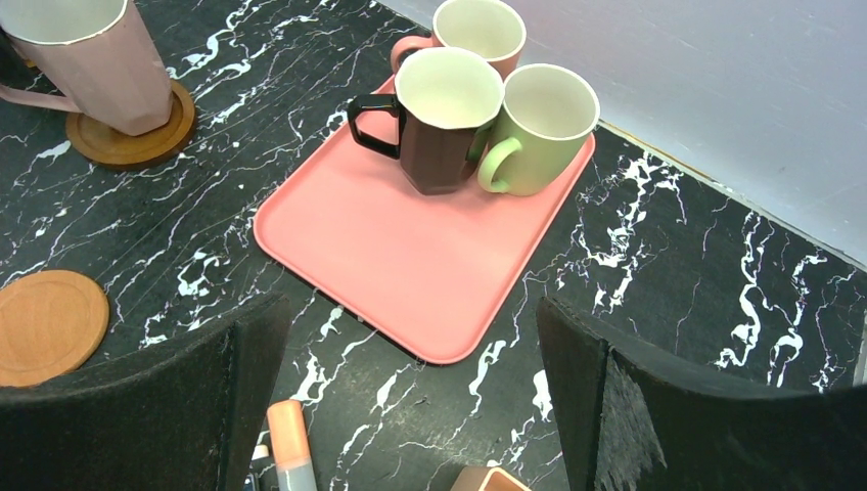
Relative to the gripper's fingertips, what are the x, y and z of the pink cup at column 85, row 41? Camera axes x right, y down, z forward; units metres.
[-0.236, -0.163, 0.157]
